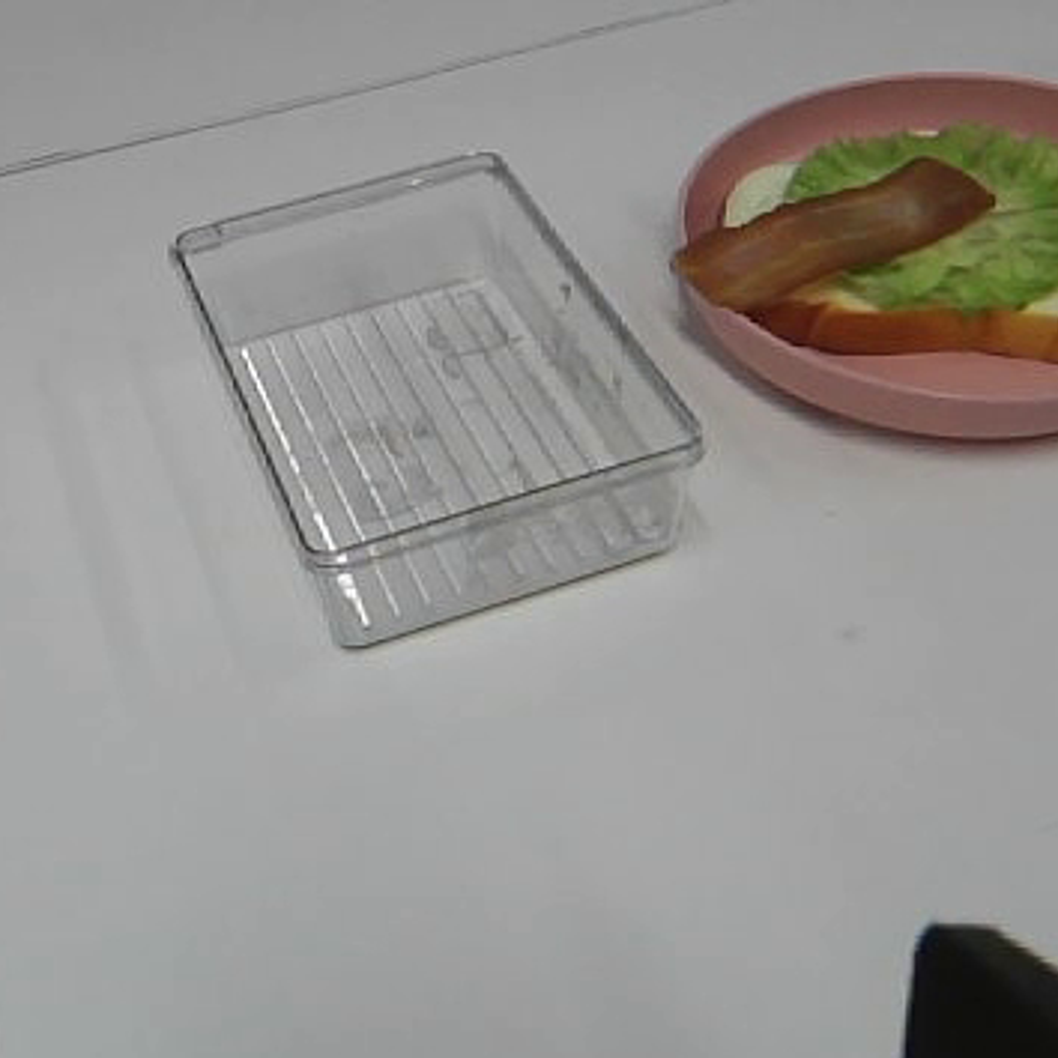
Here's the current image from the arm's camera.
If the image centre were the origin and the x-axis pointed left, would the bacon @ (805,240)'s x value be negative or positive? negative
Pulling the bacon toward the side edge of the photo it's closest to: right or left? right
